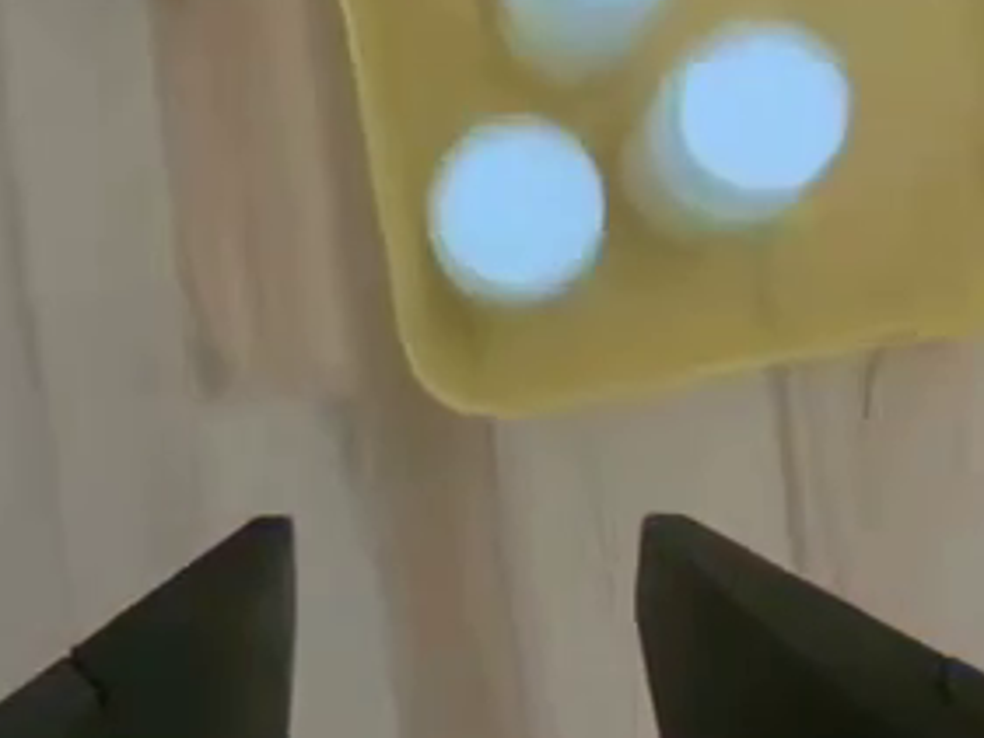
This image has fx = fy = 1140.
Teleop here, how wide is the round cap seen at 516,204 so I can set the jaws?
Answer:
0.036m
